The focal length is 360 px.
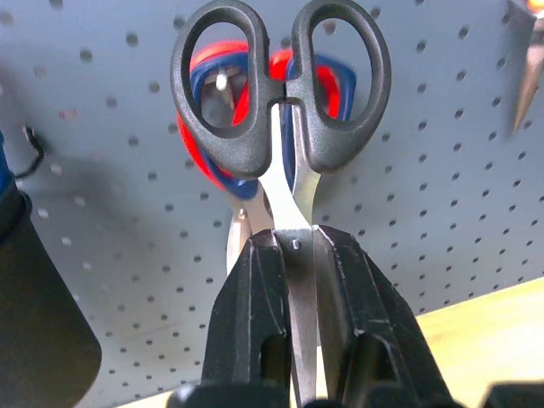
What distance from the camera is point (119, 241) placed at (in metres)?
0.24

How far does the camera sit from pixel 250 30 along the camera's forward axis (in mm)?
104

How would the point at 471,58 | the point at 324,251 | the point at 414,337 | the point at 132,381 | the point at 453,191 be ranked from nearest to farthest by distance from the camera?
the point at 414,337
the point at 324,251
the point at 471,58
the point at 453,191
the point at 132,381

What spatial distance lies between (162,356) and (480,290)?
0.30m

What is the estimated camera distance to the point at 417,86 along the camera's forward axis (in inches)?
8.29

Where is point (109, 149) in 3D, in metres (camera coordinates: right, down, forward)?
(-0.093, -0.031, 0.202)

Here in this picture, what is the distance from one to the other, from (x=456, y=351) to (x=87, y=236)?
308 mm

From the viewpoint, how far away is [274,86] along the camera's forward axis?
102 mm

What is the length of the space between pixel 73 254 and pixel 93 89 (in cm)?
11.9

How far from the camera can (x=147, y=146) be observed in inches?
8.04

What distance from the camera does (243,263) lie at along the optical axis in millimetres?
82

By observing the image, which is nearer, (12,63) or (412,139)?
(12,63)

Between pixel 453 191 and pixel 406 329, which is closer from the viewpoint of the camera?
pixel 406 329

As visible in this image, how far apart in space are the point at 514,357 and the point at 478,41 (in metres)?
0.25

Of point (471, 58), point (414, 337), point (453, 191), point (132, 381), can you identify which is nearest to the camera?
point (414, 337)

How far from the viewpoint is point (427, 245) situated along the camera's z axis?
0.28 m

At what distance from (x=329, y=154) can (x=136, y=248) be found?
0.619 ft

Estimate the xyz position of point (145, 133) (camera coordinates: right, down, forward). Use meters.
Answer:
(-0.071, -0.040, 0.200)

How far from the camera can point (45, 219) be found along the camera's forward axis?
0.22 m

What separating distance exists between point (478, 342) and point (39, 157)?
357mm

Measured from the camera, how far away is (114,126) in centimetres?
19.5

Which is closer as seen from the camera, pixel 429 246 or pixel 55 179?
pixel 55 179

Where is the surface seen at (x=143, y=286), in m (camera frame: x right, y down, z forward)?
(-0.098, 0.063, 0.268)
